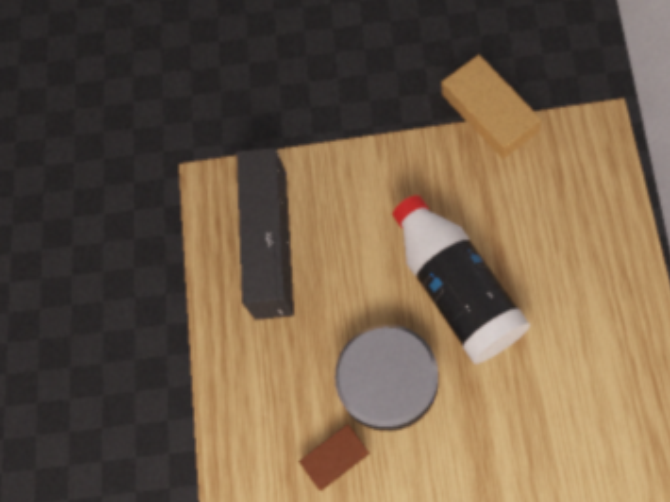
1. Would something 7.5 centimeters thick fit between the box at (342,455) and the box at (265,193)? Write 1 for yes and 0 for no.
1
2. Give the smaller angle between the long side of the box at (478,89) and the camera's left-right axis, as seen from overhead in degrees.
53 degrees
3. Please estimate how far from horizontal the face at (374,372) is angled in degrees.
0 degrees
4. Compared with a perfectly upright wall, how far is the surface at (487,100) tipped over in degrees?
90 degrees
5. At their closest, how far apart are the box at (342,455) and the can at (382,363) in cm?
0.7 centimeters
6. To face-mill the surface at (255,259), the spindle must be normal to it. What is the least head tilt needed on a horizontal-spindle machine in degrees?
90 degrees
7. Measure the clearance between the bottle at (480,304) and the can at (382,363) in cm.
2.3 centimeters
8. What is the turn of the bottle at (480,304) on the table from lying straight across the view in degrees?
59 degrees
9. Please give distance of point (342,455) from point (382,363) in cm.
8.1 centimeters
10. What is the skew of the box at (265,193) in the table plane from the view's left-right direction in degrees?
86 degrees
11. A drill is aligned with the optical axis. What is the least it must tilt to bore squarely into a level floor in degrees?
21 degrees
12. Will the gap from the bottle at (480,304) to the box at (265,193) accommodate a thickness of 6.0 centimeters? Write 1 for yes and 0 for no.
1
